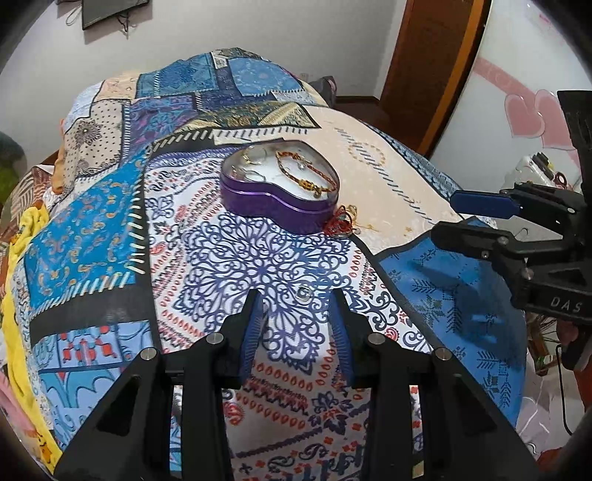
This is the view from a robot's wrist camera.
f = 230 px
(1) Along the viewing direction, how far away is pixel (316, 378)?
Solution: It's about 11.4 cm away.
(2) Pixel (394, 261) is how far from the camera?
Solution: Its depth is about 16.5 cm.
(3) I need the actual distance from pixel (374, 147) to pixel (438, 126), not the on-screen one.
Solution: Around 97.6 cm, point to point.
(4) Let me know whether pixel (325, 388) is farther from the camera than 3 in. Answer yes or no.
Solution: Yes.
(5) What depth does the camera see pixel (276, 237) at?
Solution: Pixel (276, 237) sits about 18.0 cm away.
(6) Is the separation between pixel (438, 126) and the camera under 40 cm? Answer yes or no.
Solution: No.
